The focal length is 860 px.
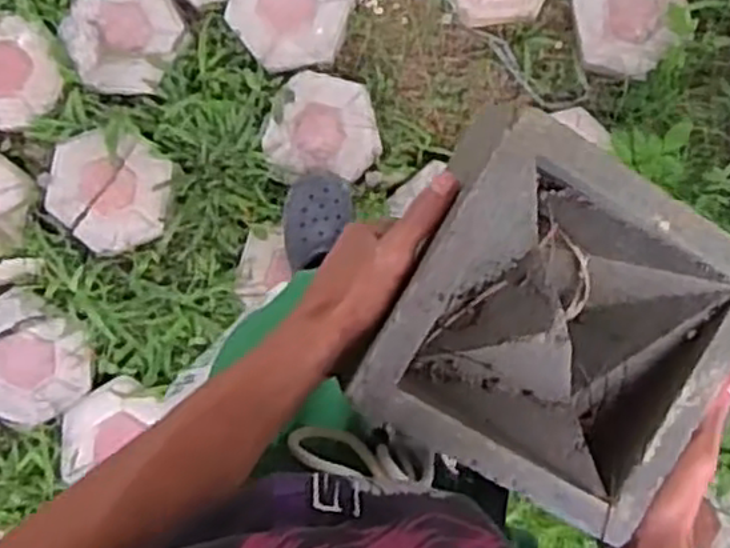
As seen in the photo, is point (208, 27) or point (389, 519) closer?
point (389, 519)

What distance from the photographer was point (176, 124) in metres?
1.447

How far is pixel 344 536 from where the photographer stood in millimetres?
407

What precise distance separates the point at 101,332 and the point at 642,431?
1.088 metres

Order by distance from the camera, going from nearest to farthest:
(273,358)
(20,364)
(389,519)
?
(389,519) < (273,358) < (20,364)

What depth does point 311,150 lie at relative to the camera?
1444 millimetres

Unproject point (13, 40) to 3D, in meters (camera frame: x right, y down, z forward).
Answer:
(-0.575, -0.383, 1.452)

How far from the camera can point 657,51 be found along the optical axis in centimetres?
140.8

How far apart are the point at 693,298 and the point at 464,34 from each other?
1054mm

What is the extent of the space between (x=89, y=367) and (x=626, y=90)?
0.993 m

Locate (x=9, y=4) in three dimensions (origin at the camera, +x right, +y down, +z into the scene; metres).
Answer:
(-0.580, -0.442, 1.449)

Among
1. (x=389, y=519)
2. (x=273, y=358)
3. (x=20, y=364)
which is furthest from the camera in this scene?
(x=20, y=364)

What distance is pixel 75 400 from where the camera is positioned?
1.433 m

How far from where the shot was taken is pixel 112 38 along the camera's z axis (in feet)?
4.754

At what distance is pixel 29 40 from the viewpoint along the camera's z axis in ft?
4.766

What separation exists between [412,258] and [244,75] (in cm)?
103.6

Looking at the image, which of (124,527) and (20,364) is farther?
(20,364)

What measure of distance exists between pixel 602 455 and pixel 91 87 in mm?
1153

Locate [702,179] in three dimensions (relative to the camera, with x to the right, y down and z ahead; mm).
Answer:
(518, -145, 1291)

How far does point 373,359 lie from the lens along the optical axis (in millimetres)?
490

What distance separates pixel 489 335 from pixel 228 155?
3.310ft

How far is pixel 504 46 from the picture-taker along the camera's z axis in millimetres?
1465

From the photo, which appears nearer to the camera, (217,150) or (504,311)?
(504,311)
